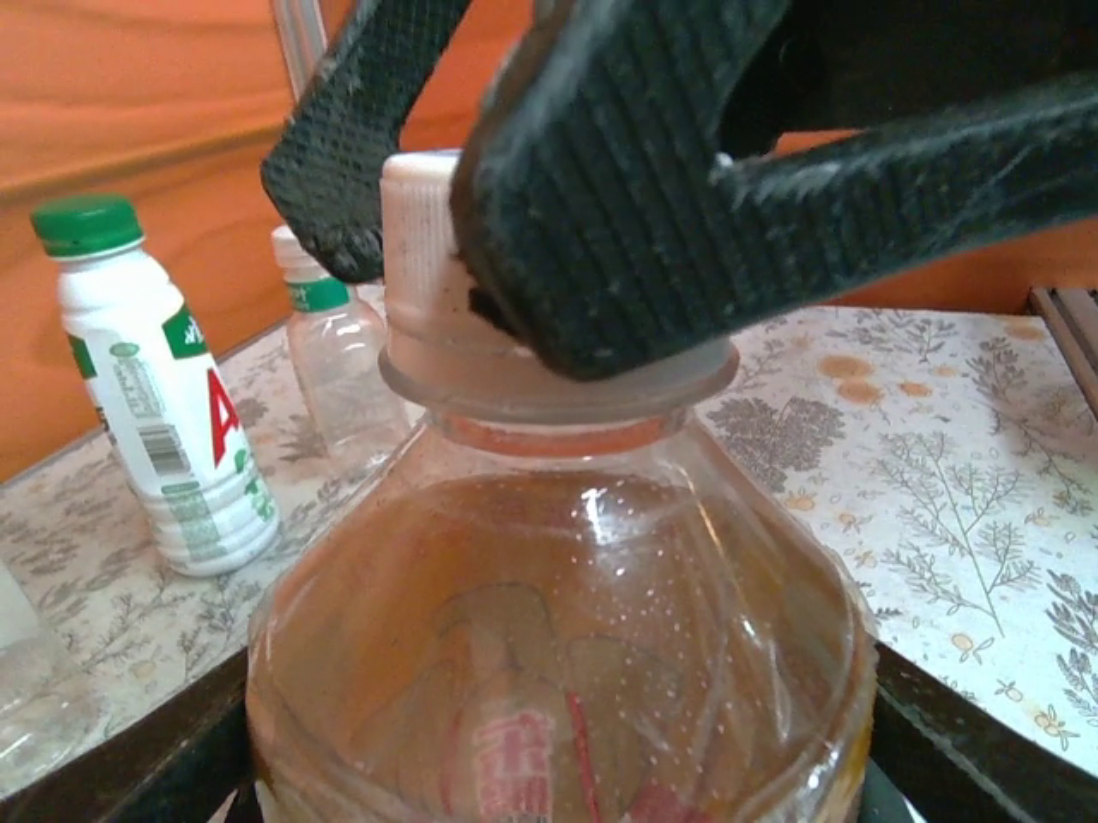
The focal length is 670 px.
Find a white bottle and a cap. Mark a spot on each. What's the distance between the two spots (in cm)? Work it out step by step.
White bottle: at (155, 384), depth ≈ 31.8 cm
Cap: at (86, 223), depth ≈ 28.9 cm
Gap across the image ≈ 7.1 cm
Depth gap = 31.8 - 28.9 = 2.9 cm
Total distance = sqrt(gap across the image^2 + depth gap^2) = sqrt(7.1^2 + 2.9^2) = 7.7 cm
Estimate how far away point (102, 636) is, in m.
0.34
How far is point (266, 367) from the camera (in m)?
0.62
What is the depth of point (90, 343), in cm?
30.5
